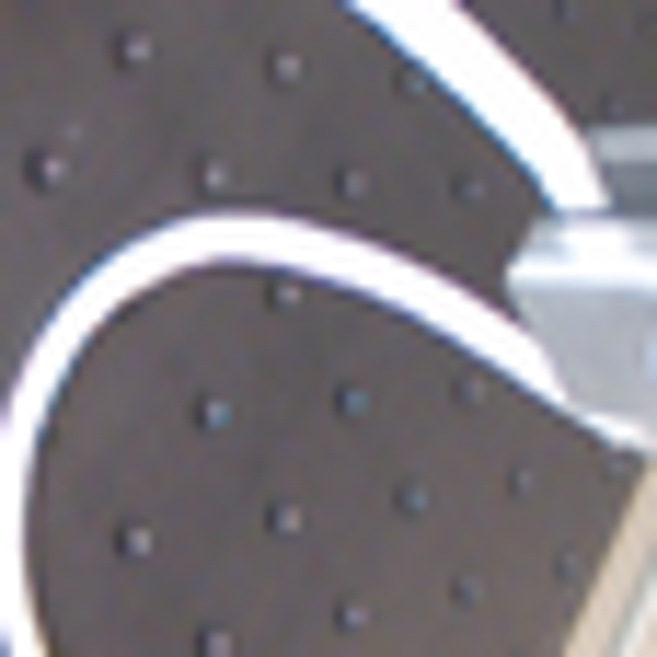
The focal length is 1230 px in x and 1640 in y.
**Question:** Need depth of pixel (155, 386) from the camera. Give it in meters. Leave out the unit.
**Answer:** 0.24

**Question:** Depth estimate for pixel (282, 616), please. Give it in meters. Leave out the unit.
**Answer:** 0.26

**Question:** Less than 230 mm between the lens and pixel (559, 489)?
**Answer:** No

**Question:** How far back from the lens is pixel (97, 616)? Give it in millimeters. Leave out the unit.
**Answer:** 237

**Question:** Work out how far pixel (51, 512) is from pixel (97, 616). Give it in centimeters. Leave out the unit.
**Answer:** 2

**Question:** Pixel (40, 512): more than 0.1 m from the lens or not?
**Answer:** Yes

